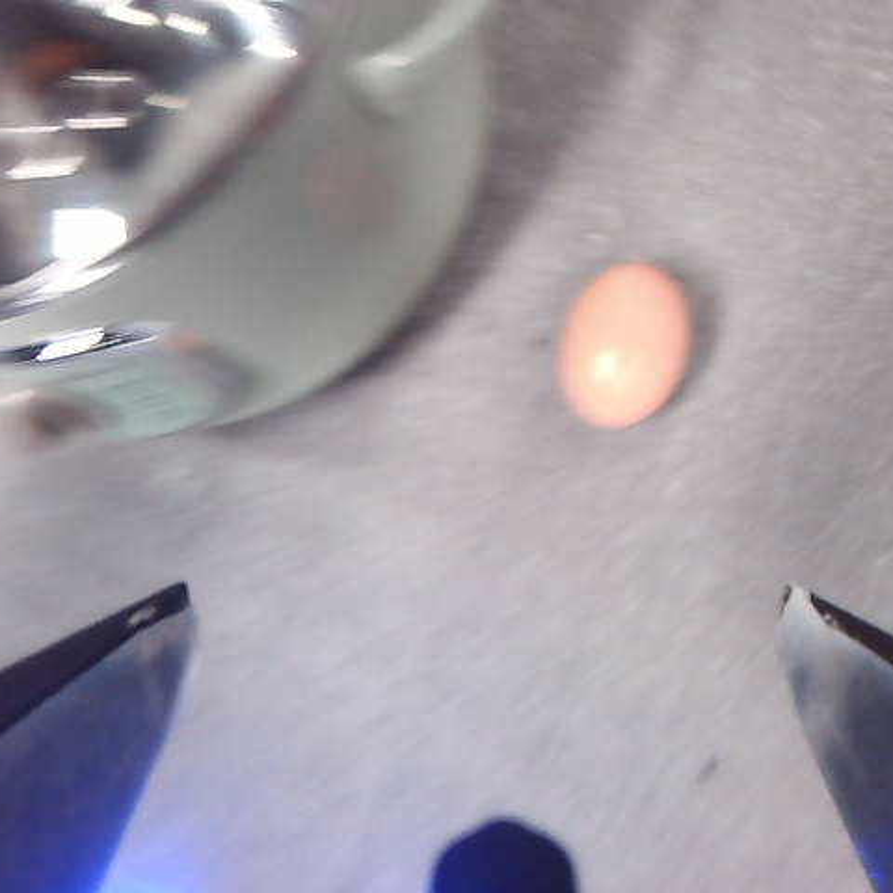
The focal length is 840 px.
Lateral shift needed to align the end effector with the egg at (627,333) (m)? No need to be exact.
right 0.05 metres
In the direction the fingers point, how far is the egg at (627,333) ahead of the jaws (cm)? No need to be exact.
17 centimetres
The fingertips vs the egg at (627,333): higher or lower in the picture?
lower
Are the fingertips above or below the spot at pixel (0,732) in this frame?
above
